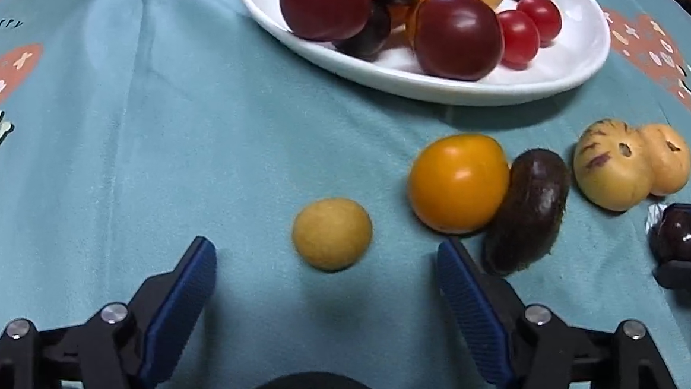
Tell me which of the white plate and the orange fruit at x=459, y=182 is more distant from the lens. the white plate
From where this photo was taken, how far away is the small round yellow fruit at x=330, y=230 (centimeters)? 11.5 cm
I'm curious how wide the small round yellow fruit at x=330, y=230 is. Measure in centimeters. 2.7 cm
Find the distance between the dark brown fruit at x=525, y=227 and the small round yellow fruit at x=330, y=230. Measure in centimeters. 6.4 cm
